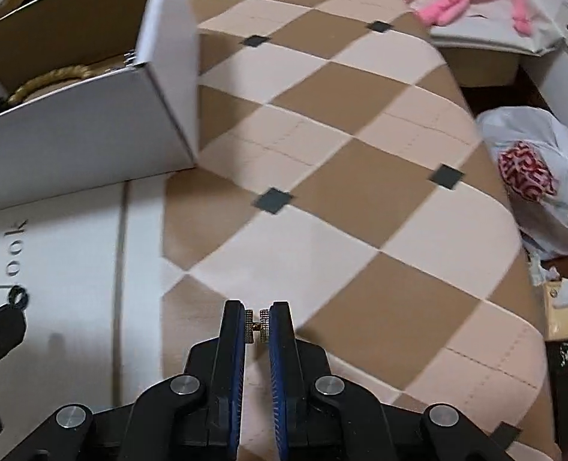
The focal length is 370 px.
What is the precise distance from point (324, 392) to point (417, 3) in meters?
0.742

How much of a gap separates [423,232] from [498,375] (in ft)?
0.234

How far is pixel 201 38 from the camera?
22.6cm

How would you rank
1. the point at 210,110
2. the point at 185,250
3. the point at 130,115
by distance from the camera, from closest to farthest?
the point at 130,115 → the point at 185,250 → the point at 210,110

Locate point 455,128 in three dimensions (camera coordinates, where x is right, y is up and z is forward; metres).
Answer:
(0.091, 0.053, 0.175)

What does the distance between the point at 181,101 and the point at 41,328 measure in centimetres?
13.4

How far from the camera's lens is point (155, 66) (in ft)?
0.409

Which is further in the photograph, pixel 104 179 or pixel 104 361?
pixel 104 179

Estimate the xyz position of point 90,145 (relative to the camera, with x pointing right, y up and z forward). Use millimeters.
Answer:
(-89, 39, 151)

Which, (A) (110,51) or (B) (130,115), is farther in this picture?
(A) (110,51)

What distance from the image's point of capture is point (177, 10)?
0.541 feet

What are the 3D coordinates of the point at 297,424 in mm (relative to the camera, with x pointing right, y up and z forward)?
(3, -40, 69)

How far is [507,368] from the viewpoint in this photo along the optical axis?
127 millimetres

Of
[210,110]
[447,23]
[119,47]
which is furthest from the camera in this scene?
[447,23]

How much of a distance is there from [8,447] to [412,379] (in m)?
0.198

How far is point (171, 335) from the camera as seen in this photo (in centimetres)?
14.8

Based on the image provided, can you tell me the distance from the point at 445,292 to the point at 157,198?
14.1 centimetres

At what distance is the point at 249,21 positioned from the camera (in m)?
0.229

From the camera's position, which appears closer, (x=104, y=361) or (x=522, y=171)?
(x=104, y=361)

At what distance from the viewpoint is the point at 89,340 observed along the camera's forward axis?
149 mm

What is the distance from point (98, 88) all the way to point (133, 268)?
0.083 meters

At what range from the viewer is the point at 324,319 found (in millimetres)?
146

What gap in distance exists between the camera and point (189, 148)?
0.169m
